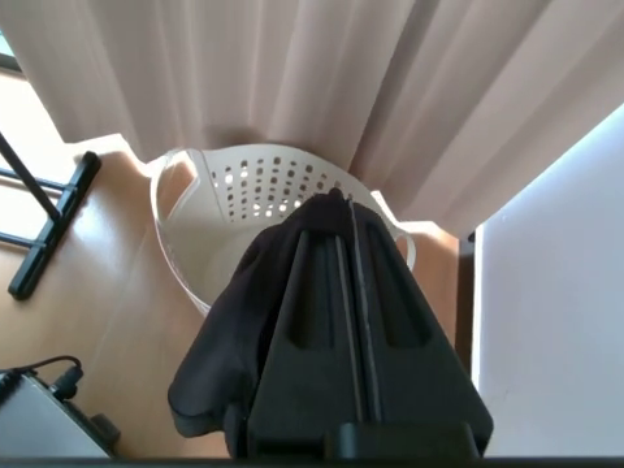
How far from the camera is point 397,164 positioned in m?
0.973

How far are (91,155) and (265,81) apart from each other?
570 millimetres

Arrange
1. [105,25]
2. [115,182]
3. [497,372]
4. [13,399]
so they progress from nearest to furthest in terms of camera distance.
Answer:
[13,399] < [105,25] < [497,372] < [115,182]

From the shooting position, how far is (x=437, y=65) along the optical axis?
724 mm

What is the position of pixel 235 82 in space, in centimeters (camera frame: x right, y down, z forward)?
(-15.4, -30.9, 85.7)

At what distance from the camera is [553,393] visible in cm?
73.0

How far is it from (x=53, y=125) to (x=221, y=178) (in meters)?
0.512

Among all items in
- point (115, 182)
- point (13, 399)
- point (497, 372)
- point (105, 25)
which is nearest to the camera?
point (13, 399)

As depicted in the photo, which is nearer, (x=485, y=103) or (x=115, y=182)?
(x=485, y=103)

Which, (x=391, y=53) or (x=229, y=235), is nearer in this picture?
(x=391, y=53)

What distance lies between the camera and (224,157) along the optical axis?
0.818 metres

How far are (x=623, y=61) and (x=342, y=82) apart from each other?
445 millimetres

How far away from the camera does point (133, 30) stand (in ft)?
2.657

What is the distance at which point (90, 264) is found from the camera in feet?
3.287

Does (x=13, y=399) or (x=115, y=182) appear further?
(x=115, y=182)

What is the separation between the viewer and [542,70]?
0.698 meters

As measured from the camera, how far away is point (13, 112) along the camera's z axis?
113.9 cm

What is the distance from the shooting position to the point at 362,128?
0.824 meters

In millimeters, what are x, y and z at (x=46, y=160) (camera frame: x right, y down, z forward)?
(-695, -192, 1091)

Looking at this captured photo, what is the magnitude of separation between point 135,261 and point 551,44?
95.8 cm

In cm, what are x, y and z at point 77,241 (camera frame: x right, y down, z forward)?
(-57.3, 1.8, 102.3)

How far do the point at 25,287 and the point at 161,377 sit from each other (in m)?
0.367

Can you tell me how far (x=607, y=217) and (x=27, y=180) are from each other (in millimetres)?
1099
